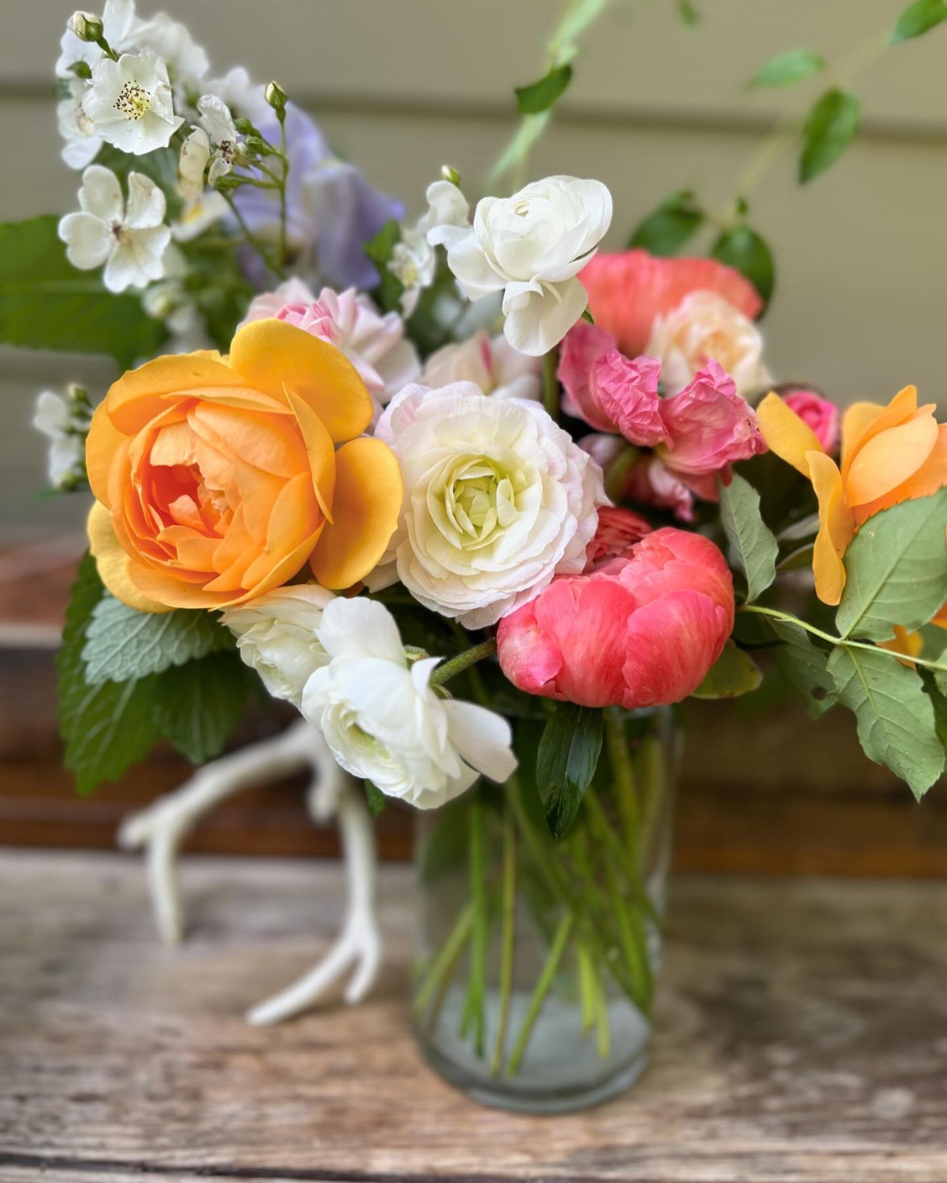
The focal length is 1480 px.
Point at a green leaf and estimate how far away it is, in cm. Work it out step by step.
Position in the image: (102, 706)
Edges: (83, 560), (112, 780)
Apparent size = √((112 − 83)² + (780 − 560)²) = 222 px
Physical size ≈ 7.5 cm
Depth = focal length × physical size / apparent size = 1480 × 7.5 / 222 = 50.0 cm
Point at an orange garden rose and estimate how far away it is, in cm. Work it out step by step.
Position in the image: (238, 473)
Edges: (89, 520), (378, 440)
Apparent size = √((378 − 89)² + (520 − 440)²) = 300 px
Physical size ≈ 8.4 cm
Depth = focal length × physical size / apparent size = 1480 × 8.4 / 300 = 41.4 cm
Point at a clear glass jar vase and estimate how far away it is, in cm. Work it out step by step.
Position in the image: (544, 928)
Edges: (491, 1103), (612, 709)
Apparent size = √((612 − 491)² + (1103 − 709)²) = 412 px
Physical size ≈ 15.4 cm
Depth = focal length × physical size / apparent size = 1480 × 15.4 / 412 = 55.3 cm
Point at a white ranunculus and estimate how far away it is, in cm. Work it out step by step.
Position in the image: (485, 501)
Edges: (456, 382), (508, 612)
Apparent size = √((508 − 456)² + (612 − 382)²) = 236 px
Physical size ≈ 6.7 cm
Depth = focal length × physical size / apparent size = 1480 × 6.7 / 236 = 42.0 cm
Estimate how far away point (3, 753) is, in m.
0.71
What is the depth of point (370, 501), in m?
0.42
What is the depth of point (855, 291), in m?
0.71
